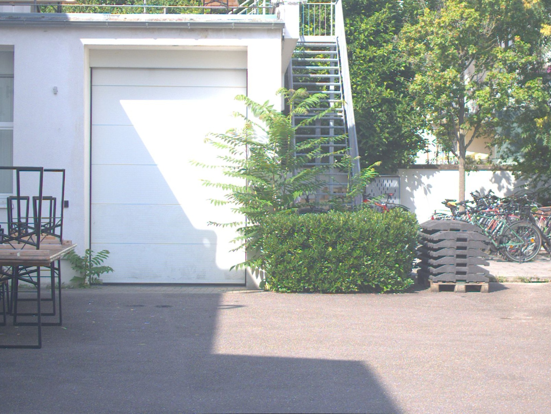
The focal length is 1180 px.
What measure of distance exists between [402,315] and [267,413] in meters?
6.21

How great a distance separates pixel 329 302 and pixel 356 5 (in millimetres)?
15407

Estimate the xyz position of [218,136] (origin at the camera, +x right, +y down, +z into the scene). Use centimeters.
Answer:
(-89, -109, 1836)

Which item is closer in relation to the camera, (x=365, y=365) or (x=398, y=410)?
(x=398, y=410)

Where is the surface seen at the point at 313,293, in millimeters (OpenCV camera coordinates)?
(513, 1153, 15920)

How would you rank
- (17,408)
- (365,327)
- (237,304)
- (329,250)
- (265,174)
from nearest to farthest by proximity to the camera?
(17,408) → (365,327) → (237,304) → (329,250) → (265,174)

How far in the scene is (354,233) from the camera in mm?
15813

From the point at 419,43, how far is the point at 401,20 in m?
4.71

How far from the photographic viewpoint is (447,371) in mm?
9499

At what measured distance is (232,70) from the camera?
18.5 metres

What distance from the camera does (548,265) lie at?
20.1 m

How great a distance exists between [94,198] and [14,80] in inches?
92.9

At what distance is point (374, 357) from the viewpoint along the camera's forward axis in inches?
400

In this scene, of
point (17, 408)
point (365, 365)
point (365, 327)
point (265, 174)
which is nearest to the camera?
point (17, 408)

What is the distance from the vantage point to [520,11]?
79.1ft

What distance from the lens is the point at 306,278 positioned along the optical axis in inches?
621

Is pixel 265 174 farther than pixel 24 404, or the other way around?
pixel 265 174

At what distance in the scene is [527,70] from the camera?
25.6m

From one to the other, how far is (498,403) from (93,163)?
10716mm

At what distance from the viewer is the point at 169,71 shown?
725 inches

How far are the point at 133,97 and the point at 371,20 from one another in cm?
1200

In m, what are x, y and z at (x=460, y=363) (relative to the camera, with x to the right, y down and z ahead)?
(1.56, 1.31, 9.96)

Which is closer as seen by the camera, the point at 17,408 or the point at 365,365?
the point at 17,408
